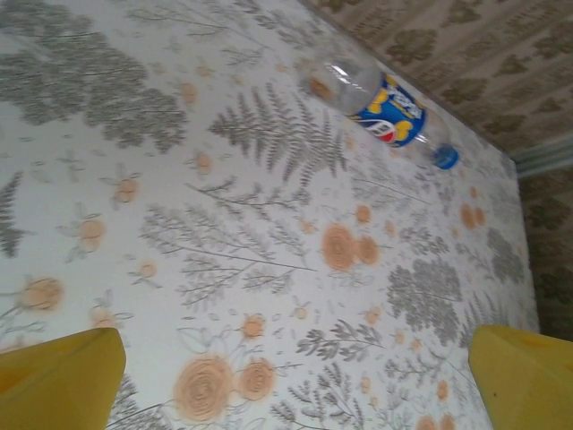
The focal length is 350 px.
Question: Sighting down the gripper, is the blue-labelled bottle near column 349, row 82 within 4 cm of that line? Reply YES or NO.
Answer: NO.

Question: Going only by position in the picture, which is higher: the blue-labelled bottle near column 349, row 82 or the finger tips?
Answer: In the picture, the blue-labelled bottle near column 349, row 82 appears higher than the finger tips.

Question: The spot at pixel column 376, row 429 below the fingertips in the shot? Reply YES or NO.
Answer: YES.

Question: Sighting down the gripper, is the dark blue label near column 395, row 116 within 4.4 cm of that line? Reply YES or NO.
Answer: NO.

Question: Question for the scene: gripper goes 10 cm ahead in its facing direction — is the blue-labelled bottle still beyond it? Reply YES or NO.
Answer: YES.

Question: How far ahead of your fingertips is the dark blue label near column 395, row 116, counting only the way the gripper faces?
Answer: 30.2 cm in the pointing direction.

